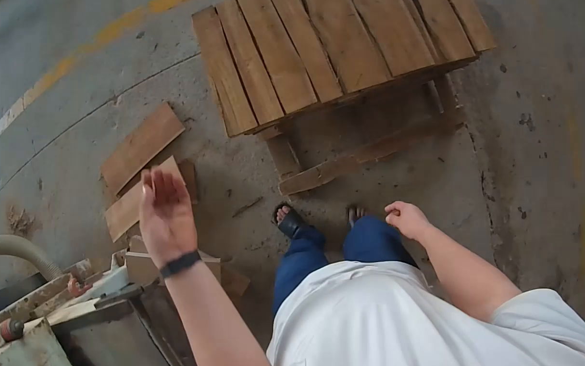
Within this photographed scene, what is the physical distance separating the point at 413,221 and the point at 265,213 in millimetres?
898

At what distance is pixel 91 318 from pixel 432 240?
2.837 feet

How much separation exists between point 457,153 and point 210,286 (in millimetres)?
1445

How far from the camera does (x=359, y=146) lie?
4.460 ft

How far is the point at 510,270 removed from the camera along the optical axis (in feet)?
4.995

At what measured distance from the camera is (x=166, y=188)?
17.30 inches

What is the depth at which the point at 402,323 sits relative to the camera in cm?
28.8

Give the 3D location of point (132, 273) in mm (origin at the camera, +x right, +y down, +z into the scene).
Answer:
(-751, 397, 1182)

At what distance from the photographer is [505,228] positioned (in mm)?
1492

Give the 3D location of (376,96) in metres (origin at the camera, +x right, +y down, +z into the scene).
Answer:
(0.379, -0.407, 1.297)

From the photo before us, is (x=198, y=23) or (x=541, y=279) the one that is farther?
(x=541, y=279)

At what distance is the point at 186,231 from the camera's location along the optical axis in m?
0.408

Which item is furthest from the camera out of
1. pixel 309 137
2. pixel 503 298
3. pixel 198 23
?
pixel 309 137

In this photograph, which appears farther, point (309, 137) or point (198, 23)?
point (309, 137)

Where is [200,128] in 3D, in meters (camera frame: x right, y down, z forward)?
(-0.443, -0.267, 1.369)

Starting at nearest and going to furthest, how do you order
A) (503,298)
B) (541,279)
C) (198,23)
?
(503,298) → (198,23) → (541,279)

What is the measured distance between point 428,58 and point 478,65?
32.45 inches

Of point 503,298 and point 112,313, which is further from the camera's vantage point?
point 112,313

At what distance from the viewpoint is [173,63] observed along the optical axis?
53.61 inches

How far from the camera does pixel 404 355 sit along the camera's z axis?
24.0 centimetres

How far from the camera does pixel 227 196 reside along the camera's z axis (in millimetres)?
1389

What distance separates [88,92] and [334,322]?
5.880 ft

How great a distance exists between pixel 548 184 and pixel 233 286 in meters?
2.126
